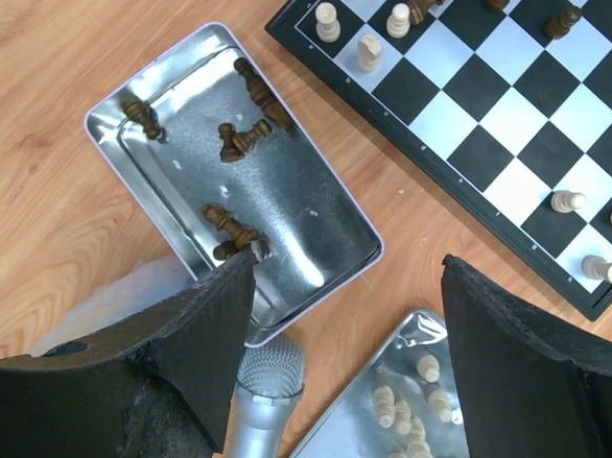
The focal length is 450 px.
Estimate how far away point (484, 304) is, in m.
0.10
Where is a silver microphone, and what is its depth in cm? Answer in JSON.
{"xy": [271, 366], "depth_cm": 29.9}
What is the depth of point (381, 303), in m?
0.34
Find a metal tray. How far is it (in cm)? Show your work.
Position in the image: (280, 189)
Opposite edges: (147, 66), (320, 298)
Apparent size = √((320 − 147)² + (298 − 66)²) = 289 px
Real size ≈ 20.2 cm
Depth = focal length × real size ÷ apparent size = 450 × 20.2 ÷ 289 = 31.5 cm
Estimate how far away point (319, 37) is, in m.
0.32
